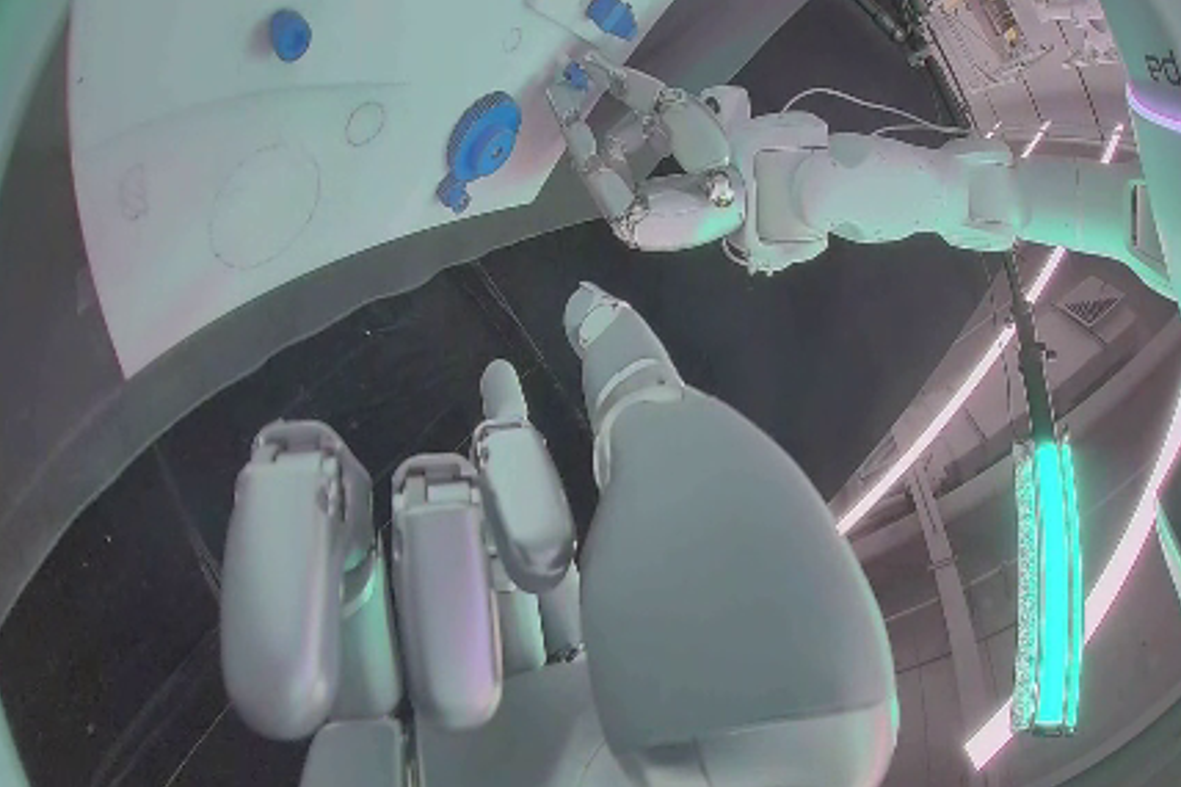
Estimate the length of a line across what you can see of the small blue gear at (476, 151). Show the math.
Physical size ≈ 7.7 cm
Edges: (449, 206), (505, 94)
Size in the image = √((505 − 449)² + (206 − 94)²) = 125 px
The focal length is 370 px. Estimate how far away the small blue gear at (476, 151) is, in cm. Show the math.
Distance from the camera = focal length × physical size ÷ size in the image = 370 × 7.7 ÷ 125 = 22.8 cm
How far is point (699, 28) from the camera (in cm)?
32.2
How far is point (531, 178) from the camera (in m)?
0.356
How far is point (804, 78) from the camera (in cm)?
51.8
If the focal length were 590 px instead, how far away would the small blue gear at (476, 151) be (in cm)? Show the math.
Distance from the camera = focal length × physical size ÷ size in the image = 590 × 7.7 ÷ 125 = 36.3 cm
